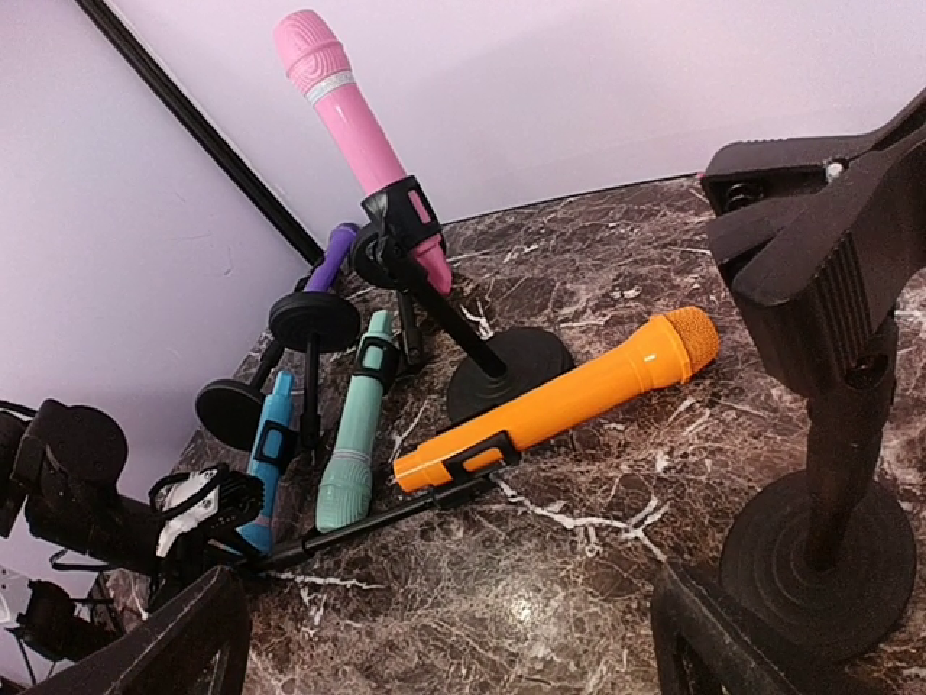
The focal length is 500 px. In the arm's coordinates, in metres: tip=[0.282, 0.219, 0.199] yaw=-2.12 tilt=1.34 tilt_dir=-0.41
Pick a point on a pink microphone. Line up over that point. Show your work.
Pink microphone: at (313, 57)
Spot straight below the gripper: (644, 689)
Error right in the image ≈ -0.048 m
Error up in the image ≈ 0.310 m
Image right, in the arm's axes = (cos(yaw), sin(yaw)) = (cos(-2.12), sin(-2.12)) = (-0.522, -0.853)
Image up, in the arm's axes = (-sin(yaw), cos(yaw)) = (0.853, -0.522)
Move = error right * image right + error up * image up = -0.048 * (-0.522, -0.853) + 0.310 * (0.853, -0.522) = (0.289, -0.121) m
Goal = tip + move = (0.282, 0.219) + (0.289, -0.121) = (0.571, 0.098) m
Distance to move = sqrt(0.289^2 + (-0.121)^2) = 0.313 m
Lined up before moving (within 0.02 m)? 0.313 >= 0.02, so no
